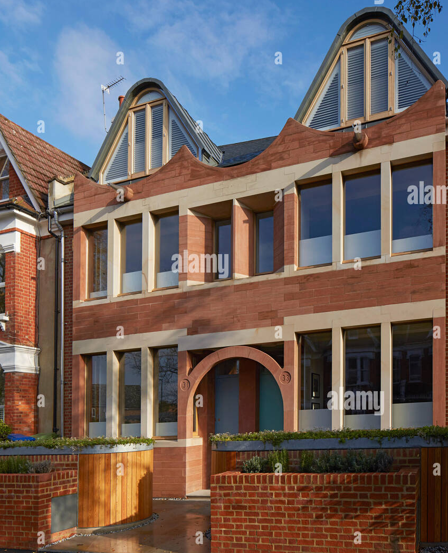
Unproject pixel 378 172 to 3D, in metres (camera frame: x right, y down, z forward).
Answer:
(3.17, -2.13, 13.82)

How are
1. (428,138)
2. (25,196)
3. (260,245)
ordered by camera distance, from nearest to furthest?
(428,138) < (260,245) < (25,196)

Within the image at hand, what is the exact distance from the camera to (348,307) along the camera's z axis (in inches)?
532

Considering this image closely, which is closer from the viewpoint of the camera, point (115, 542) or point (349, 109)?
point (115, 542)

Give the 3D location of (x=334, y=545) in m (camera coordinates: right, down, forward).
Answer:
(1.26, 3.08, 7.57)

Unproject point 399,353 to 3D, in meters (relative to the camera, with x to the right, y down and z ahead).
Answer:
(3.38, 1.50, 12.95)

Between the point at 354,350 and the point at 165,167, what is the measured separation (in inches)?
261

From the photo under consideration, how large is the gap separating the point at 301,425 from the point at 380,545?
20.9ft

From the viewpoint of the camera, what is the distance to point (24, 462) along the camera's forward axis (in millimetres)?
10293

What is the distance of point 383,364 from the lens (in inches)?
506

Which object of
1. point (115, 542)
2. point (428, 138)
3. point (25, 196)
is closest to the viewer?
point (115, 542)

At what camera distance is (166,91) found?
57.2ft

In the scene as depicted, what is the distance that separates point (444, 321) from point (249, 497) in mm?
6045

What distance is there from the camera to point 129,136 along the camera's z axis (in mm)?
18024

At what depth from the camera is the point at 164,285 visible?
16.4 meters

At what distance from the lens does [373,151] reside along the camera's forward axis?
13.6 meters

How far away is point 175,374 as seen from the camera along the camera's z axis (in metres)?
15.9

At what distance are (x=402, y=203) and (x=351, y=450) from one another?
652 centimetres

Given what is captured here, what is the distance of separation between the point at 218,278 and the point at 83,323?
13.0ft

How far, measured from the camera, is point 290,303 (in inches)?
560

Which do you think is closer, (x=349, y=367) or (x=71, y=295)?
(x=349, y=367)

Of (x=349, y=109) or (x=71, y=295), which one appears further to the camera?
(x=71, y=295)

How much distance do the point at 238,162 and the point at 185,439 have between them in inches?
266
